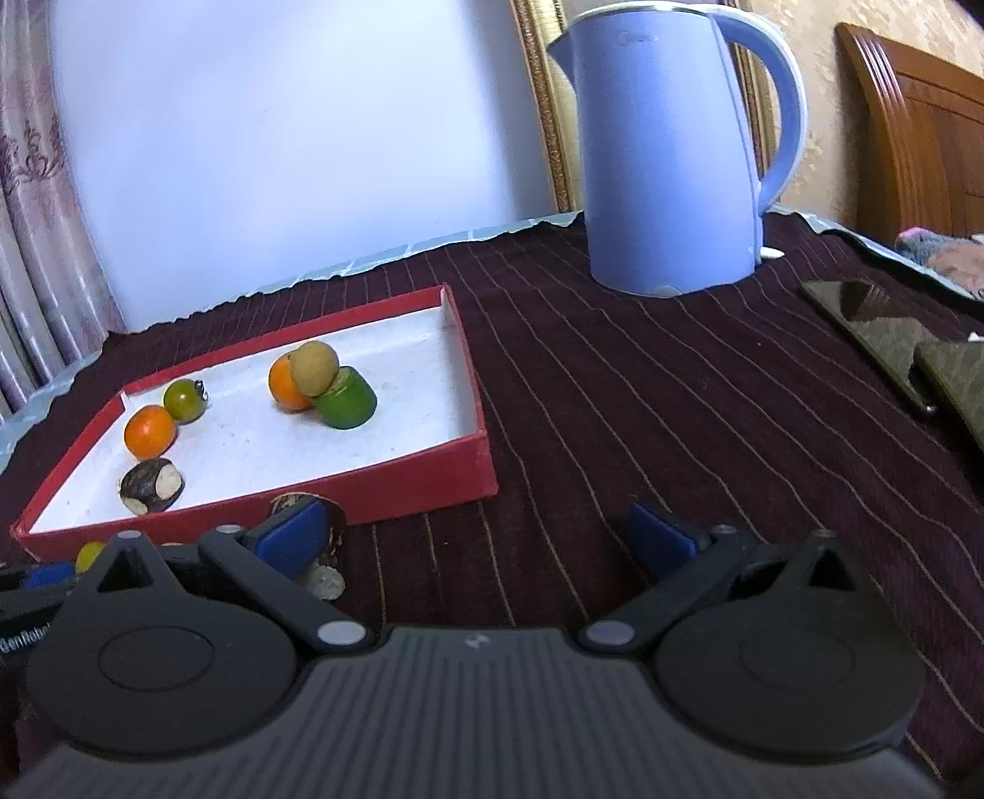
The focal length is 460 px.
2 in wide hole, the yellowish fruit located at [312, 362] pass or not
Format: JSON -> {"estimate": true}
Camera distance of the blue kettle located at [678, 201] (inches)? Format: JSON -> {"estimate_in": 11.3}
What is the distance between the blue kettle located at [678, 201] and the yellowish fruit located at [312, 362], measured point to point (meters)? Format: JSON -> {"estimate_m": 0.267}
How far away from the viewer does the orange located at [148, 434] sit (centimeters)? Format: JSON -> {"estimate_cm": 26.8}
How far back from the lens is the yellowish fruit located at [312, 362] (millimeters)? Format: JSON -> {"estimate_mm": 233}
